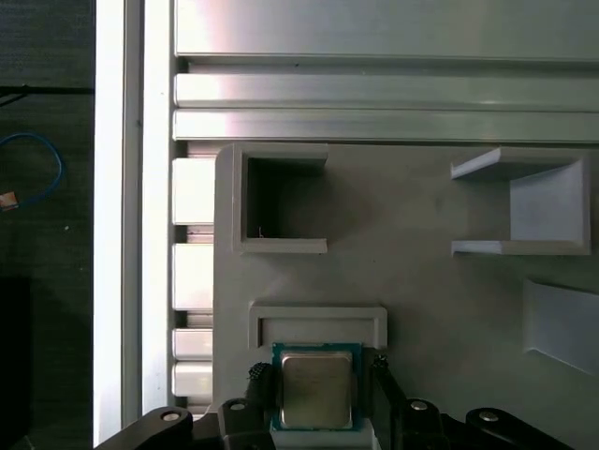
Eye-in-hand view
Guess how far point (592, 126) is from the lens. 177 mm.
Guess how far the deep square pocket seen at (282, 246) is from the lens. 130 mm.
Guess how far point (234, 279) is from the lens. 167 mm.
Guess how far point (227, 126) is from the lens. 175 mm.
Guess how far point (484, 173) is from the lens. 154 mm.
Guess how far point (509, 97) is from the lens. 177 mm.
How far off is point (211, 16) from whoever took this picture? 175 mm.
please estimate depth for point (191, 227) 178 mm.
